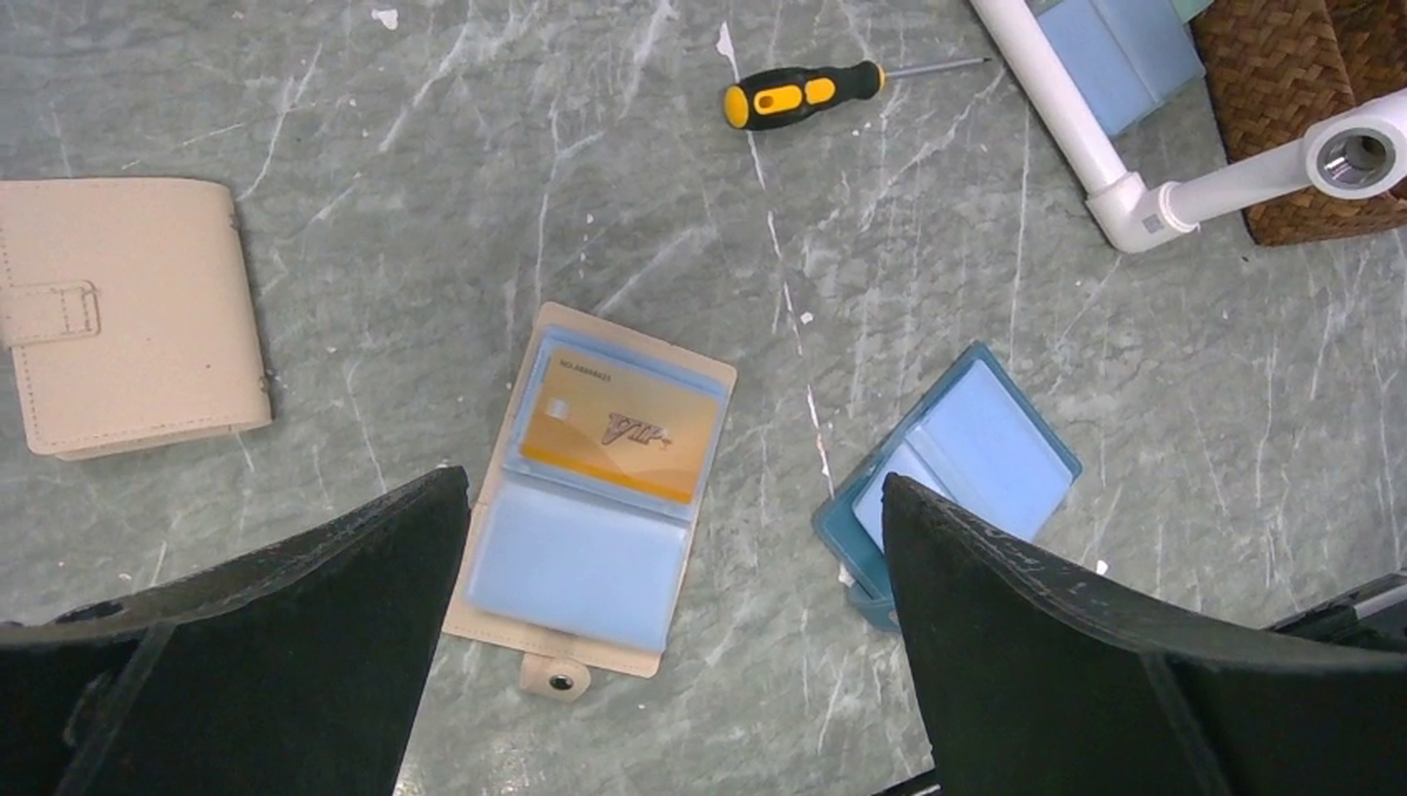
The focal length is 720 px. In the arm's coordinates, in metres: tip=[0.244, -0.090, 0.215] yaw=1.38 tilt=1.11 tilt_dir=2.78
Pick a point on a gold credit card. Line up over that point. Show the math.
Gold credit card: pixel (618, 423)
Where the gripper would land: (552, 516)
Offset right in the picture ≈ 0.029 m
Offset up in the picture ≈ 0.044 m
Picture right, in the arm's axes = (cos(yaw), sin(yaw)) = (cos(1.38), sin(1.38)) = (0.190, 0.982)
Picture up, in the arm's axes = (-sin(yaw), cos(yaw)) = (-0.982, 0.190)
Move = offset right * picture right + offset up * picture up = 0.029 * (0.190, 0.982) + 0.044 * (-0.982, 0.190) = (-0.038, 0.037) m
Goal = tip + move = (0.244, -0.090) + (-0.038, 0.037) = (0.206, -0.053) m
Length of the move = sqrt((-0.038)^2 + 0.037^2) = 0.053 m
Lined up before moving (within 0.02 m)? 0.053 >= 0.02, so no
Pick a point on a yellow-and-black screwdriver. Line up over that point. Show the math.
Yellow-and-black screwdriver: pixel (774, 98)
Where the gripper would land: (552, 516)
Offset right in the picture ≈ 0.101 m
Offset up in the picture ≈ 0.219 m
Picture right, in the arm's axes = (cos(yaw), sin(yaw)) = (cos(1.38), sin(1.38)) = (0.190, 0.982)
Picture up, in the arm's axes = (-sin(yaw), cos(yaw)) = (-0.982, 0.190)
Move = offset right * picture right + offset up * picture up = 0.101 * (0.190, 0.982) + 0.219 * (-0.982, 0.190) = (-0.196, 0.141) m
Goal = tip + move = (0.244, -0.090) + (-0.196, 0.141) = (0.048, 0.051) m
Length of the move = sqrt((-0.196)^2 + 0.141^2) = 0.241 m
Lined up before moving (within 0.02 m)? 0.241 >= 0.02, so no
